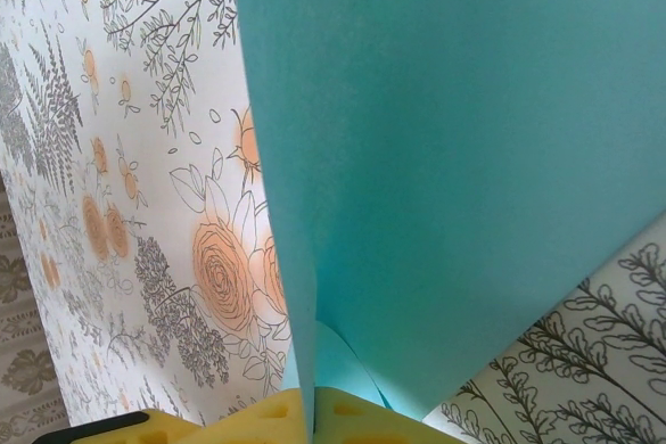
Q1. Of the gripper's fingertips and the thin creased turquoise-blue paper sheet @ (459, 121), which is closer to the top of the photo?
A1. the thin creased turquoise-blue paper sheet @ (459, 121)

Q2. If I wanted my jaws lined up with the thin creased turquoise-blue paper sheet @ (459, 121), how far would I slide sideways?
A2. 2.3 centimetres right

